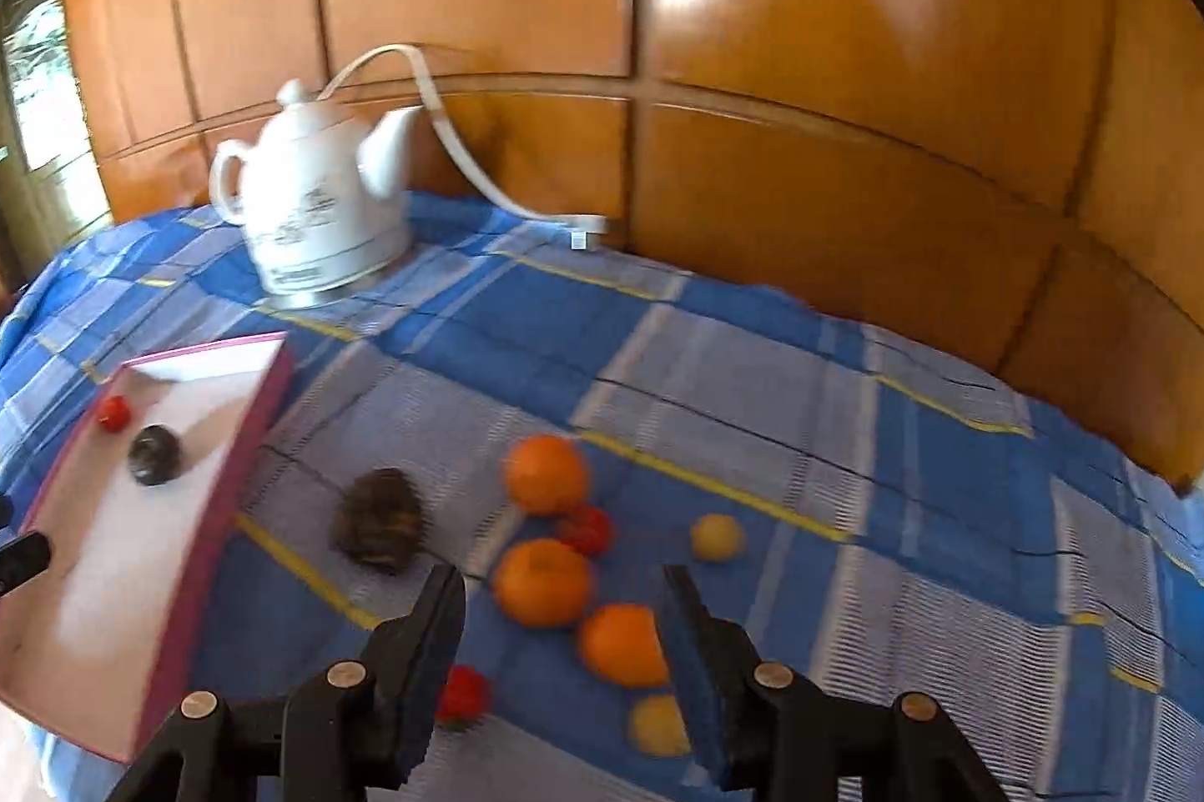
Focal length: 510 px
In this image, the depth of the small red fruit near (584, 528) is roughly 23 cm.
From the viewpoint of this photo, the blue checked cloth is 24 cm away.
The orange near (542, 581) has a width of 4 cm.
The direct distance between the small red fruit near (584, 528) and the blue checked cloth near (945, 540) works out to 22 cm.
